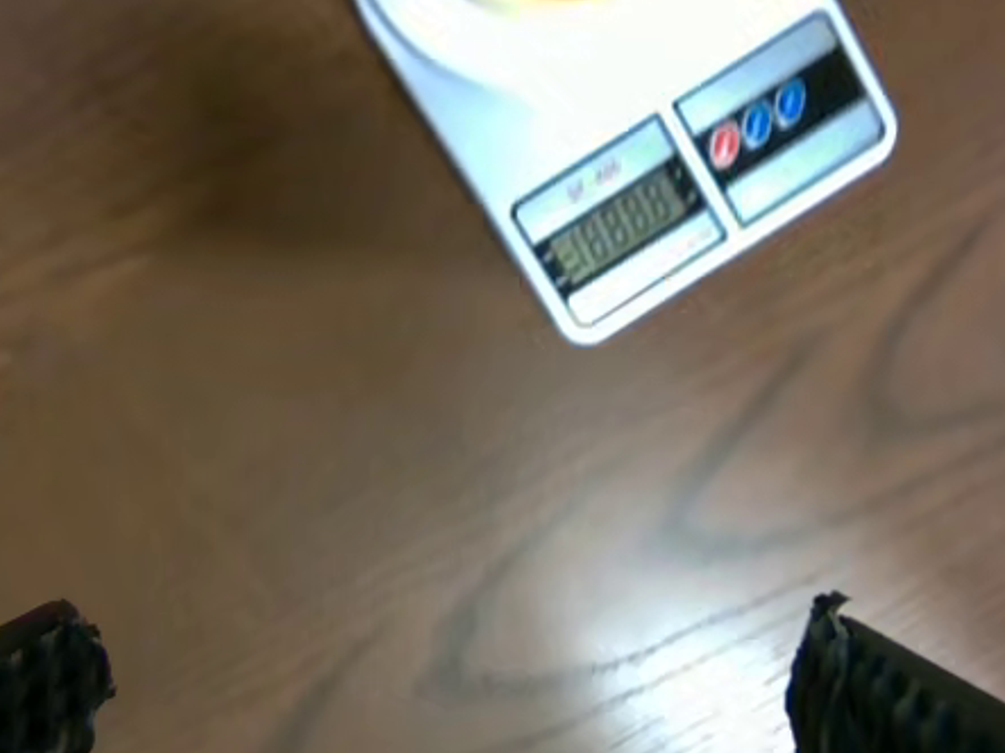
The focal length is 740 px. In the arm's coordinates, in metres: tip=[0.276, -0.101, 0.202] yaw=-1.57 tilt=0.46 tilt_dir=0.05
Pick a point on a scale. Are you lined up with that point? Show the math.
Scale: at (656, 114)
Going straight down, the gripper lands at: (464, 480)
Gap right in the image ≈ 0.071 m
Gap up in the image ≈ 0.140 m
Image right, in the arm's axes = (cos(yaw), sin(yaw)) = (cos(-1.57), sin(-1.57)) = (0.001, -1.000)
Image up, in the arm's axes = (-sin(yaw), cos(yaw)) = (1.000, 0.001)
Move = gap right * image right + gap up * image up = 0.071 * (0.001, -1.000) + 0.140 * (1.000, 0.001) = (0.140, -0.071) m
Target = tip + move = (0.276, -0.101) + (0.140, -0.071) = (0.416, -0.172) m
Length of the move = sqrt(0.140^2 + (-0.071)^2) = 0.157 m
Lined up (within 0.02 m)? 0.157 >= 0.02, so no
